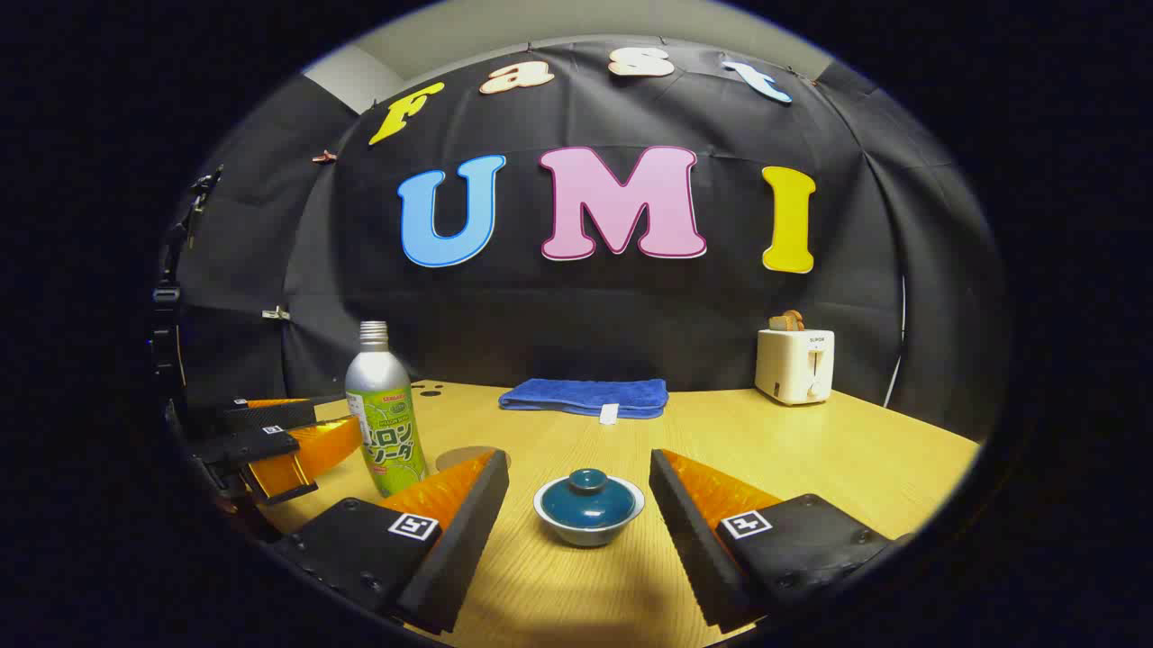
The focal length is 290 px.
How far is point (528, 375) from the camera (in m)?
0.749
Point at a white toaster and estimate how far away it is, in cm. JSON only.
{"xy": [794, 364], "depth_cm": 44.4}
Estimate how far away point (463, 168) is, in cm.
59.3
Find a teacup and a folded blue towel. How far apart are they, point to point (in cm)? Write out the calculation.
Teacup: at (588, 508), depth ≈ 15.5 cm
Folded blue towel: at (585, 396), depth ≈ 62.5 cm
Gap in the image plane ≈ 3.4 cm
Depth gap = 62.5 - 15.5 = 47.0 cm
Straight-line distance = sqrt(gap in the image plane^2 + depth gap^2) = sqrt(3.4^2 + 47.0^2) = 47.1 cm
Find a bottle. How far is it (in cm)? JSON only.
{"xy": [385, 414], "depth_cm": 17.5}
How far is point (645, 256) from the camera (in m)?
0.623
